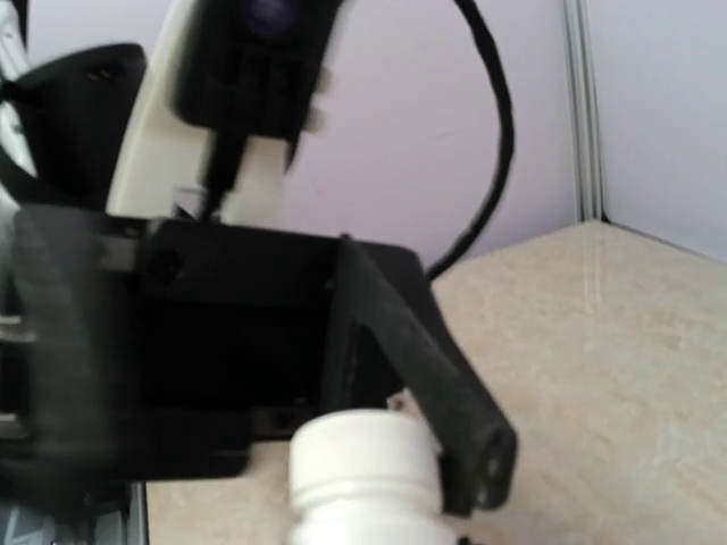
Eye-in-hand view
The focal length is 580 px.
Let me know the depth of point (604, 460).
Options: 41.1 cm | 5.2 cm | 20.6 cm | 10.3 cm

41.1 cm

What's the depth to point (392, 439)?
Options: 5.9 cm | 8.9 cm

8.9 cm

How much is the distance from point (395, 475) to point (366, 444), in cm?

0.7 cm

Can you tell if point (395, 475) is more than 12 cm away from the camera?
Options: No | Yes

No

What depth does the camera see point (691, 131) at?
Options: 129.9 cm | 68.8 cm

68.8 cm

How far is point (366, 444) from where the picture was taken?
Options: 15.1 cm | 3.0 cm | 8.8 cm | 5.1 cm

8.8 cm

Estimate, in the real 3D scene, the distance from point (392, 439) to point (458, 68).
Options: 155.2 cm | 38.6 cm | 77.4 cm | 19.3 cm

77.4 cm

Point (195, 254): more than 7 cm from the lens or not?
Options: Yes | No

Yes

